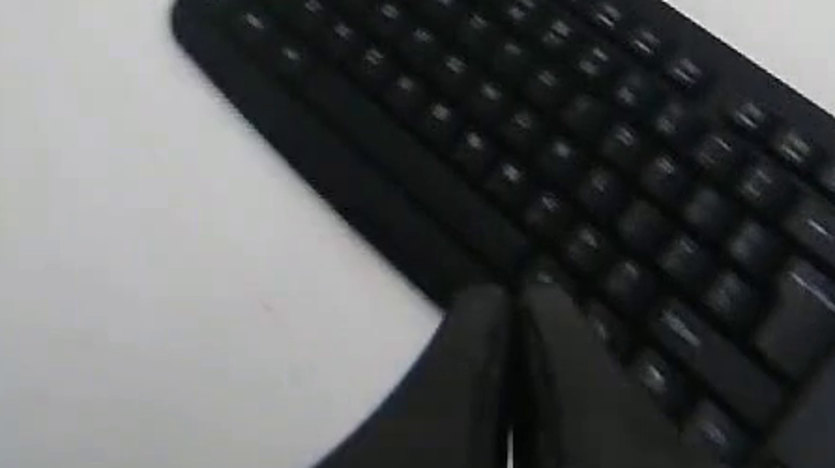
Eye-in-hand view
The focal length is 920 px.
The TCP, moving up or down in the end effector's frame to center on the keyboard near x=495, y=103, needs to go 4 cm down.
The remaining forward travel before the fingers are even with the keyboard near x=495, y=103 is 24 cm.
